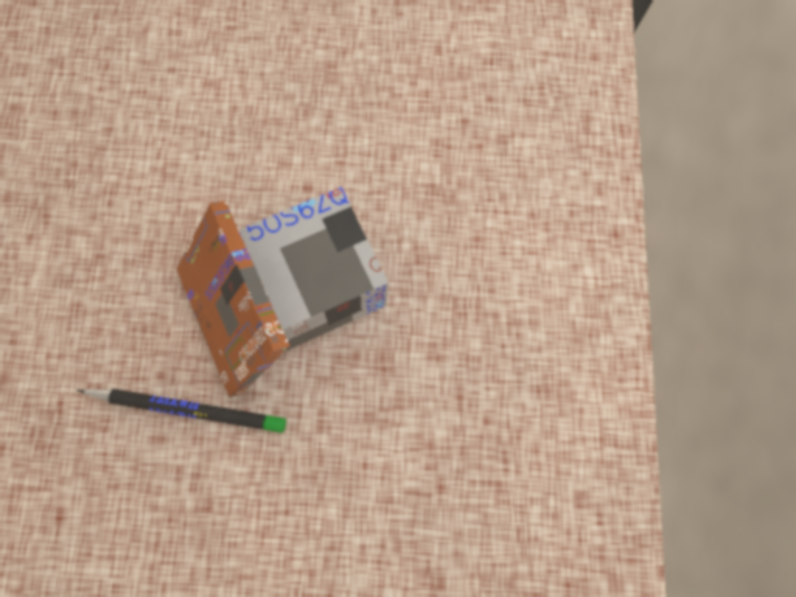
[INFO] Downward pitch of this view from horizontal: 75°
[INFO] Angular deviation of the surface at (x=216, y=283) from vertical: 30°
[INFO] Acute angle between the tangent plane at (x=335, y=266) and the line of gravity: 90°
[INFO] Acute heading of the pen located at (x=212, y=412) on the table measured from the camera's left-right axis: 9°
